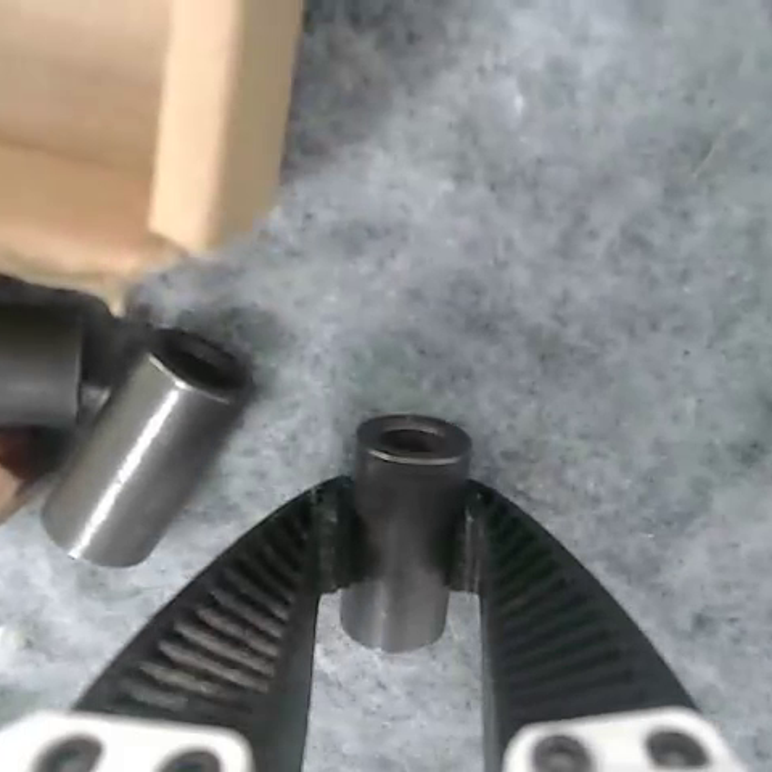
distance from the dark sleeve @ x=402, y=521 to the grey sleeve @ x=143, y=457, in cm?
3.8
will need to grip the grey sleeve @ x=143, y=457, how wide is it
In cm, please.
1.7
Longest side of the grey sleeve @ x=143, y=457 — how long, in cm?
3.7
